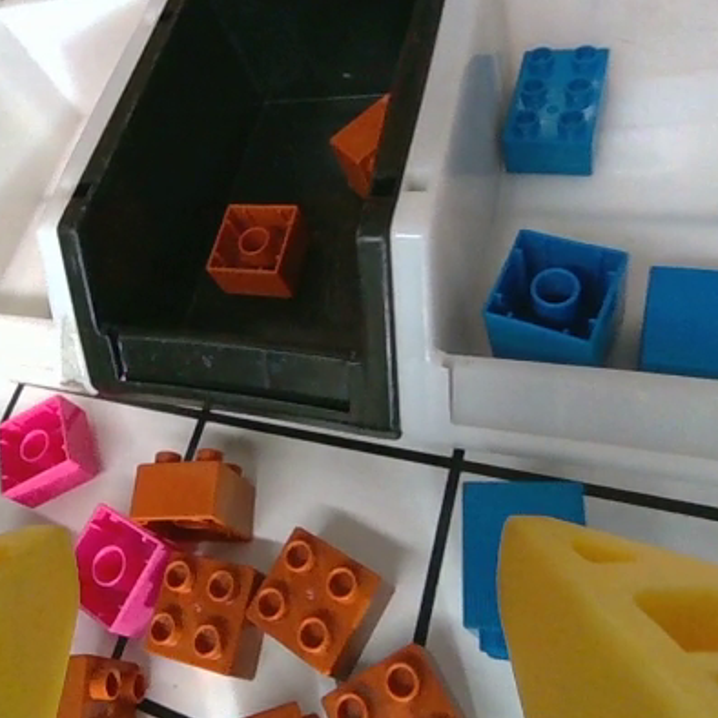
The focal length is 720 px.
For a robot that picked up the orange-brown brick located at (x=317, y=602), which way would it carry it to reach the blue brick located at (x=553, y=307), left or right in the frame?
right
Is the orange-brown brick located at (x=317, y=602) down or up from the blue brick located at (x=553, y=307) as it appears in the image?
down
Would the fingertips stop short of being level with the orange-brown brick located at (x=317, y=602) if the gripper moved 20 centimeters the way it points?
no
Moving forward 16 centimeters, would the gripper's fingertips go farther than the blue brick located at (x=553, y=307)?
yes
